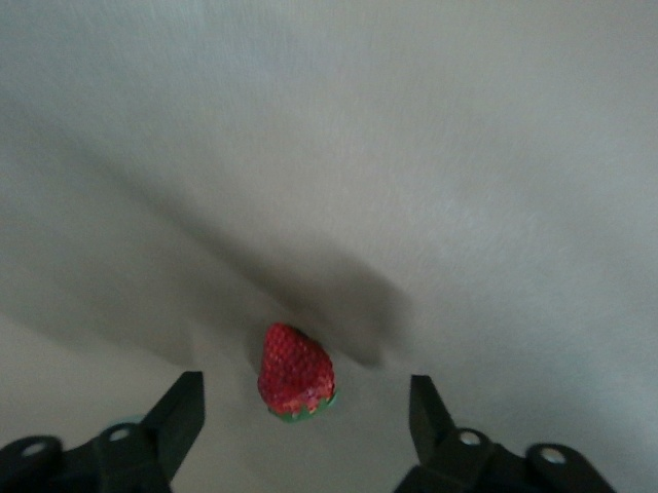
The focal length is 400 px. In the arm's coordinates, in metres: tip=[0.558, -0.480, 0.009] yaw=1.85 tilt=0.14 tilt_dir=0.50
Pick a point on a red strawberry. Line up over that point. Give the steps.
Red strawberry: at (295, 379)
Spot straight below the gripper: (307, 401)
Gap right in the image ≈ -0.004 m
Gap up in the image ≈ 0.015 m
Image right, in the arm's axes = (cos(yaw), sin(yaw)) = (cos(1.85), sin(1.85)) = (-0.276, 0.961)
Image up, in the arm's axes = (-sin(yaw), cos(yaw)) = (-0.961, -0.276)
Move = gap right * image right + gap up * image up = -0.004 * (-0.276, 0.961) + 0.015 * (-0.961, -0.276) = (-0.013, -0.008) m
Target = tip + move = (0.558, -0.480) + (-0.013, -0.008) = (0.545, -0.488) m
Length of the move = sqrt((-0.013)^2 + (-0.008)^2) = 0.015 m
Lined up already (within 0.02 m)? 0.015 < 0.02, so yes
